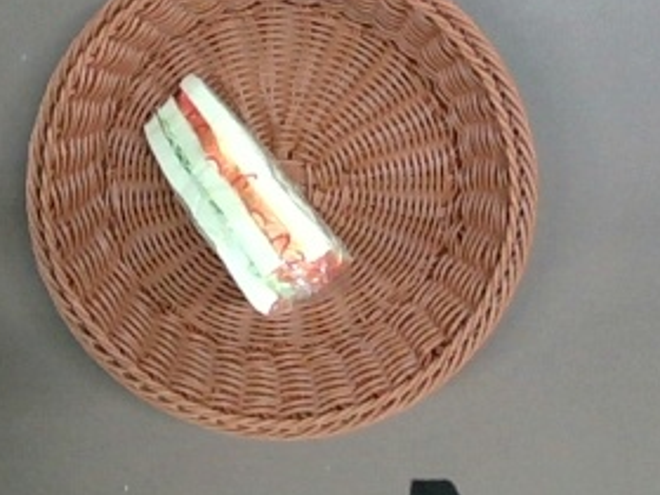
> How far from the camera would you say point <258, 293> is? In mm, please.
467 mm
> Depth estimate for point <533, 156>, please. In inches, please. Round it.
21 in
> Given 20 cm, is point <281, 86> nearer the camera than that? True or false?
False
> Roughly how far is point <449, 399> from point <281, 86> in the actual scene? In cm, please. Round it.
23 cm
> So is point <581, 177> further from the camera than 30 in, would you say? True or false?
False
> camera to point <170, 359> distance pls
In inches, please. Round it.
22 in
